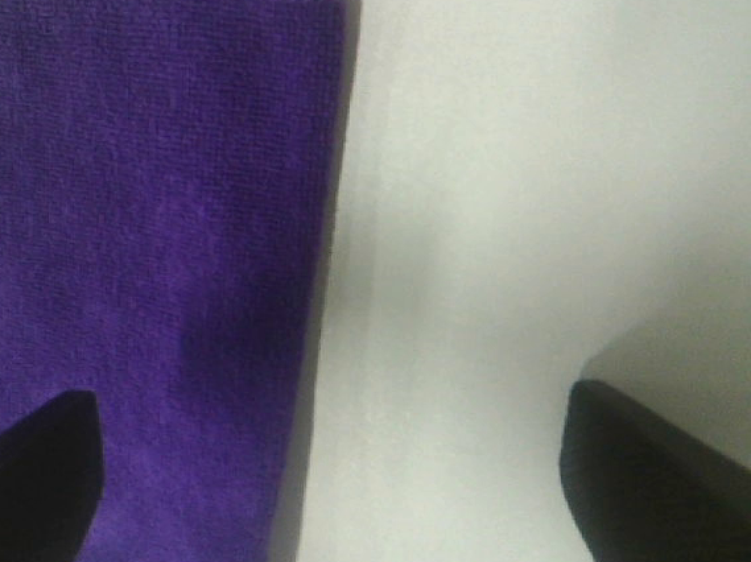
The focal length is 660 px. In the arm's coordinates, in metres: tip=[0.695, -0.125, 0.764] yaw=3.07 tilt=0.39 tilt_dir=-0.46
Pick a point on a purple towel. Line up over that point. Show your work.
Purple towel: at (119, 128)
Spot straight below the gripper: (362, 392)
Offset right in the picture ≈ -0.051 m
Offset up in the picture ≈ 0.053 m
Picture right, in the arm's axes = (cos(yaw), sin(yaw)) = (cos(3.07), sin(3.07)) = (-0.997, 0.072)
Picture up, in the arm's axes = (-sin(yaw), cos(yaw)) = (-0.072, -0.997)
Move = offset right · picture right + offset up · picture up = -0.051 · (-0.997, 0.072) + 0.053 · (-0.072, -0.997) = (0.047, -0.057) m
New position = tip + move = (0.695, -0.125) + (0.047, -0.057) = (0.742, -0.182) m
Distance to move = √(0.047² + (-0.057)²) = 0.074 m
Already lined up (within 0.02 m)? 0.074 ≥ 0.02, so no
